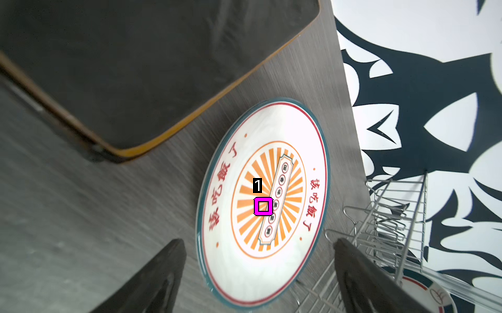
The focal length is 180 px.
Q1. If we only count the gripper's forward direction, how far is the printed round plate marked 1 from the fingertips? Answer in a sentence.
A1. The approach-axis offset between the TCP and the printed round plate marked 1 is 8.4 cm.

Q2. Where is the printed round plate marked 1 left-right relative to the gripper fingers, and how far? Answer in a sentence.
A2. To be in line with the printed round plate marked 1, the fingertips should slide 0.9 cm right.

